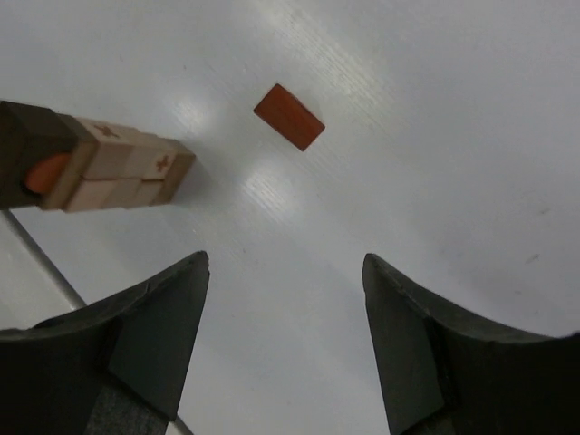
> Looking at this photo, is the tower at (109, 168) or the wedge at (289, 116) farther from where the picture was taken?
the wedge
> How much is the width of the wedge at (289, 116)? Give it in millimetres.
30 millimetres
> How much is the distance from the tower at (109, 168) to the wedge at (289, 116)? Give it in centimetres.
14.2 centimetres
